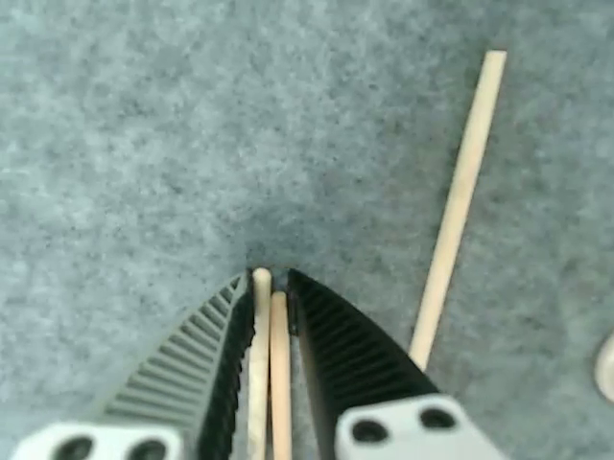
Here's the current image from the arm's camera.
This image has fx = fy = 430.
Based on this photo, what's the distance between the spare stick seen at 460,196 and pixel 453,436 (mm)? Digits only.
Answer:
62
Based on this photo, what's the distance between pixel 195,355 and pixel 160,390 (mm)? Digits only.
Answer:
11
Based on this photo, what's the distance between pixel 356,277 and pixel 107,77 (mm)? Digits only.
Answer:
79
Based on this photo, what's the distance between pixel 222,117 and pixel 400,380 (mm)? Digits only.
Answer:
71
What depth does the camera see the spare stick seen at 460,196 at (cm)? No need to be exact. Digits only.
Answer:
11
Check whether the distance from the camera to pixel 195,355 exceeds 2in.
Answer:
yes
